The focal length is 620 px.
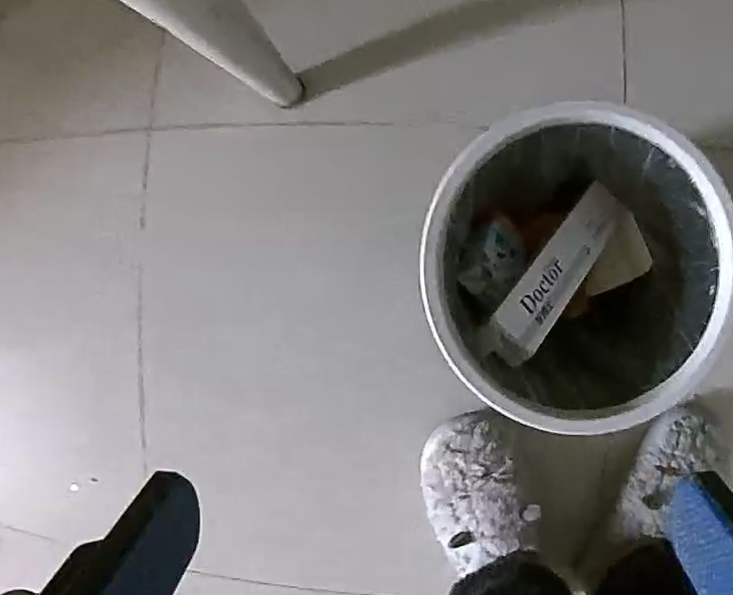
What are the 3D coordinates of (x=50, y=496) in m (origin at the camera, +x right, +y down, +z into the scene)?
(-0.489, 0.298, 0.818)

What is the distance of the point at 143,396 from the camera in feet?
2.573

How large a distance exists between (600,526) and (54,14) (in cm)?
105.6

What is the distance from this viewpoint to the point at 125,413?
31.09 inches

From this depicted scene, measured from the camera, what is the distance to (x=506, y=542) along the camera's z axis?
62.5 cm

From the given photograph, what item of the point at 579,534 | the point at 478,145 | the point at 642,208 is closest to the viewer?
the point at 478,145

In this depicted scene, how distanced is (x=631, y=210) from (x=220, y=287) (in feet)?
1.618

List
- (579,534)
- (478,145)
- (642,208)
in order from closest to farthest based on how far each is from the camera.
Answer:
(478,145)
(642,208)
(579,534)

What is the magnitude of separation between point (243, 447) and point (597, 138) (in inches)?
22.16

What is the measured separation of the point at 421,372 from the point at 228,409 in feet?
0.828

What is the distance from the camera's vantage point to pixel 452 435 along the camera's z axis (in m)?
0.693

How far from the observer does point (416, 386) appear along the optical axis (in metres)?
0.734

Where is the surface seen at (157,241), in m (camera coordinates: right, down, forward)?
(-0.274, -0.072, 0.770)

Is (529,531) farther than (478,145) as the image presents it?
Yes

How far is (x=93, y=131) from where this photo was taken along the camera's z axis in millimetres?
777

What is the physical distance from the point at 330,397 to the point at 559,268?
0.346 m

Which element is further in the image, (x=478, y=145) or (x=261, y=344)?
(x=261, y=344)

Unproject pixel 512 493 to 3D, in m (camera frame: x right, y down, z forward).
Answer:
(0.159, 0.219, 0.644)

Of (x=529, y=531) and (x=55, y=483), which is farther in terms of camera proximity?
(x=55, y=483)

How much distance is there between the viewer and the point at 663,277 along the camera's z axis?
0.536 metres

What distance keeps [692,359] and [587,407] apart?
0.307 ft

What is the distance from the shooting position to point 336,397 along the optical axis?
74.8cm

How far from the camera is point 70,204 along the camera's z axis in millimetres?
786
